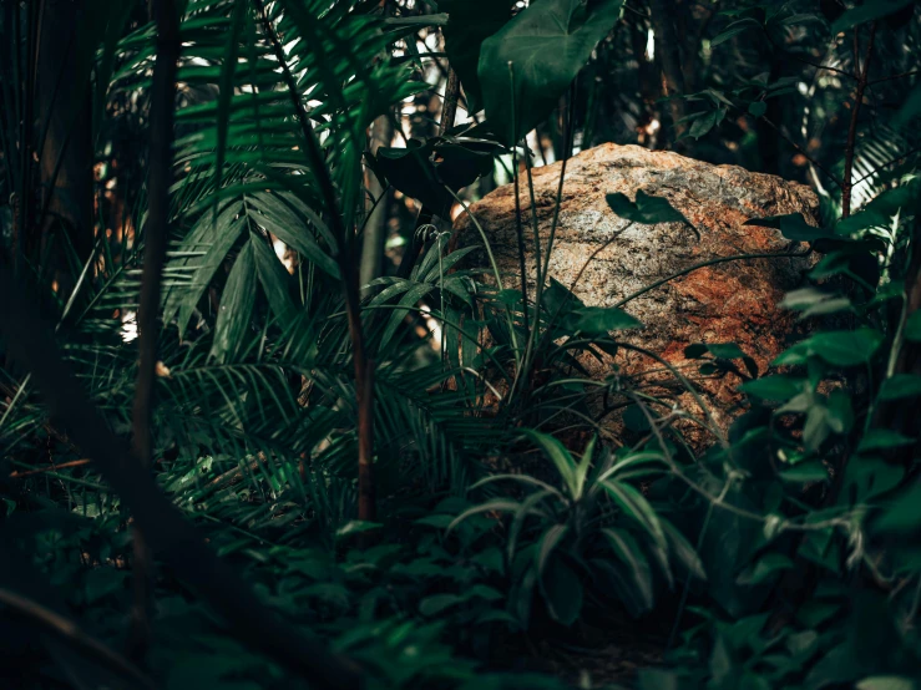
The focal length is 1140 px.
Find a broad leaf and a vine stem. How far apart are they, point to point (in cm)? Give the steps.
Broad leaf: pixel (236, 308), depth ~ 292.5 cm
Vine stem: pixel (854, 118), depth ~ 319.7 cm
Offset across the image ~ 176.1 cm
Depth offset = 319.7 - 292.5 = 27.2 cm
Distance = sqrt(offset across the image**2 + depth offset**2) = sqrt(176.1**2 + 27.2**2) = 178.2 cm
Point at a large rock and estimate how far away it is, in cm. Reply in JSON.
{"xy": [663, 249], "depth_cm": 351.5}
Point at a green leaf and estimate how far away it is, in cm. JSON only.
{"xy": [206, 264], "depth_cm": 302.4}
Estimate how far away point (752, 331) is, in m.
3.378
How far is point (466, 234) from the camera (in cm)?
370.3
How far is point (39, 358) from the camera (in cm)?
198.5
